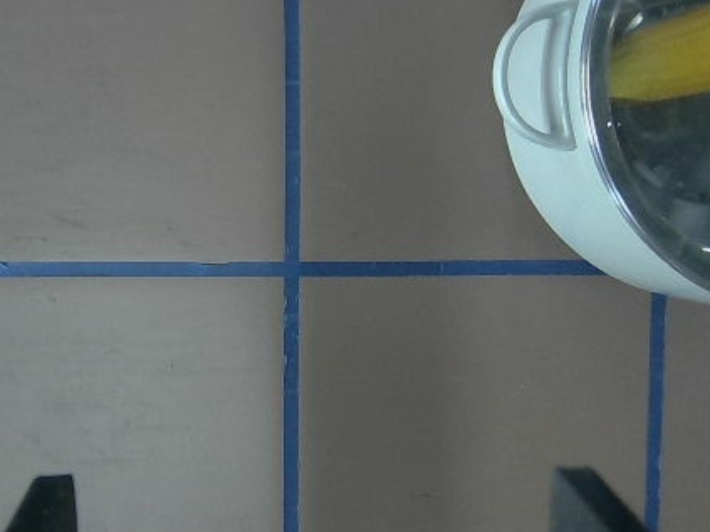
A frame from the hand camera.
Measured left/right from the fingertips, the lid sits 23 centimeters to the right.
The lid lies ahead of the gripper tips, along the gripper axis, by 28 centimeters.
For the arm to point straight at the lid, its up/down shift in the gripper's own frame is 13 centimeters up.
